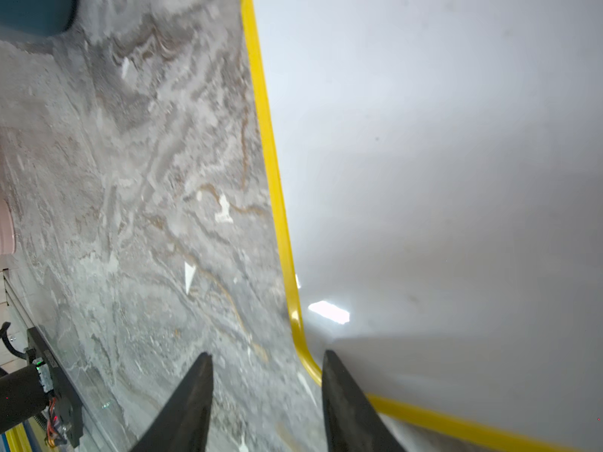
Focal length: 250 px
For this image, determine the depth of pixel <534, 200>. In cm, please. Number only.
7.0
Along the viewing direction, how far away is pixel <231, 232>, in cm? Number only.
12.2
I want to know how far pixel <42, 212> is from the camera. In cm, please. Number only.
27.2
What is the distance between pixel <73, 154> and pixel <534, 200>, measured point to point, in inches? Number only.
12.0
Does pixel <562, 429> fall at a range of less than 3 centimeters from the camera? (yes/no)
no
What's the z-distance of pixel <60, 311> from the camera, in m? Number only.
0.281
